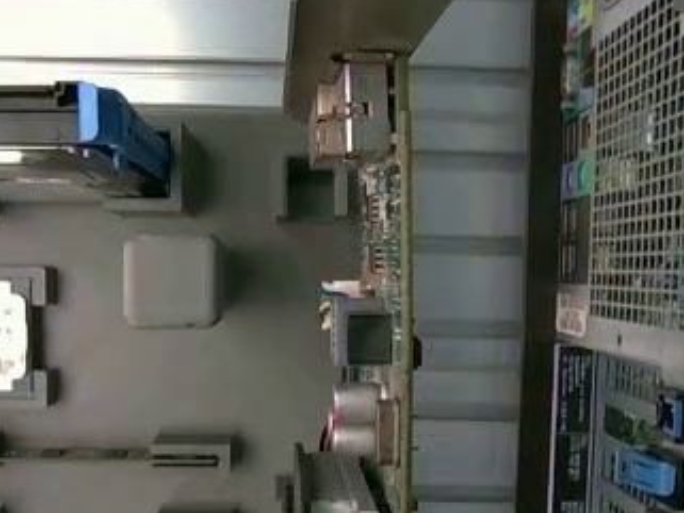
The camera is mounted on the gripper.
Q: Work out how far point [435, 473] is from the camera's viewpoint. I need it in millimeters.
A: about 401 mm
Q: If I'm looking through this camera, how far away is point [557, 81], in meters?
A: about 0.386 m
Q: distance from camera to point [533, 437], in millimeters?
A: about 386 mm
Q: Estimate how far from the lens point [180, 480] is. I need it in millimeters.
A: about 389 mm
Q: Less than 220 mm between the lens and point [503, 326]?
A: no
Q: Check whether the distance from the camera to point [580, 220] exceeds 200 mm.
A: yes
